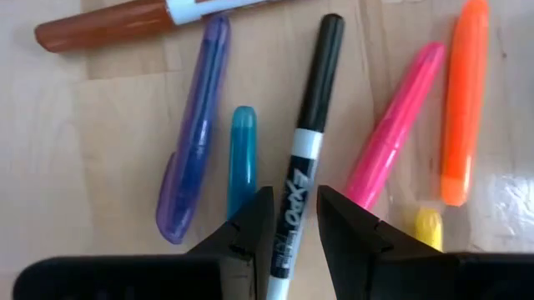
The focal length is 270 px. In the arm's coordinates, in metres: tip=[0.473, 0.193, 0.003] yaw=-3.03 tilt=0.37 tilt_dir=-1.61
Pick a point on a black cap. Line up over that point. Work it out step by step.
Black cap: at (314, 109)
Spot straight below the gripper: (296, 195)
Gap right in the image ≈ 0.007 m
Gap up in the image ≈ 0.034 m
Image right, in the arm's axes = (cos(yaw), sin(yaw)) = (cos(-3.03), sin(-3.03)) = (-0.994, -0.111)
Image up, in the arm's axes = (-sin(yaw), cos(yaw)) = (0.111, -0.994)
Move = gap right · image right + gap up · image up = 0.007 · (-0.994, -0.111) + 0.034 · (0.111, -0.994) = (-0.003, -0.035) m
Target = tip + move = (0.473, 0.193) + (-0.003, -0.035) = (0.470, 0.158) m
Distance to move = √((-0.003)² + (-0.035)²) = 0.035 m
Lined up before the move (within 0.02 m)? 0.035 ≥ 0.02, so no
